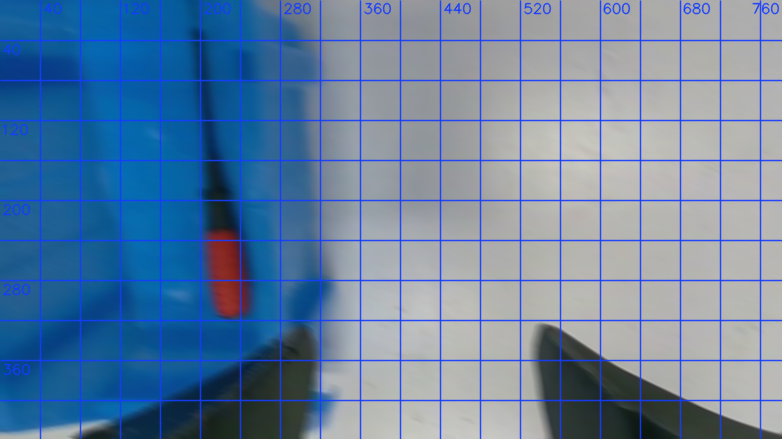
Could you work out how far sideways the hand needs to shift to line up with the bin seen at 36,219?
Left 7.9 inches
